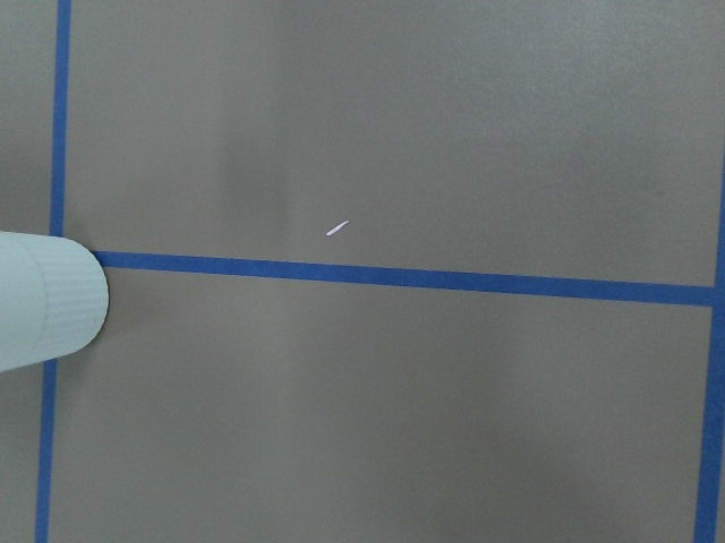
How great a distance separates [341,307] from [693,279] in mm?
186

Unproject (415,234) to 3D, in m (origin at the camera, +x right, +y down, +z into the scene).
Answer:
(0.029, -0.020, 0.294)

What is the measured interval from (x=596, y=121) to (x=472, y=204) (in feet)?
0.25

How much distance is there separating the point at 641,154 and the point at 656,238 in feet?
0.14

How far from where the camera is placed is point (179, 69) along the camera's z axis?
0.32m

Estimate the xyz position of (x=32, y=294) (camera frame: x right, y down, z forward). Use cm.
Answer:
(-17.3, 1.3, 27.2)

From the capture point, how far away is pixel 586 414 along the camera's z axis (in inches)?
10.93

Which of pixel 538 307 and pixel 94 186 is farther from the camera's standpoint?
pixel 94 186

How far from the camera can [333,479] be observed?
1.001 ft

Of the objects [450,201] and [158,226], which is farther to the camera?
[158,226]

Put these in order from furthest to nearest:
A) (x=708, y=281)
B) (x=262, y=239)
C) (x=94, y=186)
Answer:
(x=94, y=186)
(x=262, y=239)
(x=708, y=281)

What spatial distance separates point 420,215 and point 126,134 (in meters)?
0.19

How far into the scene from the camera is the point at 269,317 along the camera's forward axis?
312 mm

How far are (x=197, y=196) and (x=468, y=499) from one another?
0.777ft

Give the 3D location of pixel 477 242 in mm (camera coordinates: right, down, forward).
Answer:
(62, -15, 288)

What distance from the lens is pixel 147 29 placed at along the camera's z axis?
32.6cm

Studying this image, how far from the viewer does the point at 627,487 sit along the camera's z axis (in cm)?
27.4

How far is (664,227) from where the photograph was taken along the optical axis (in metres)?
0.27

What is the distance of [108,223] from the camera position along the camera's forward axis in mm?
333

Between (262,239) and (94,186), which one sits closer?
(262,239)

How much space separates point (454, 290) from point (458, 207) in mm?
46

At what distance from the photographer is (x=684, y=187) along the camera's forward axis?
0.27 m

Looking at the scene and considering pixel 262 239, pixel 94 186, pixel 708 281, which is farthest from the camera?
pixel 94 186
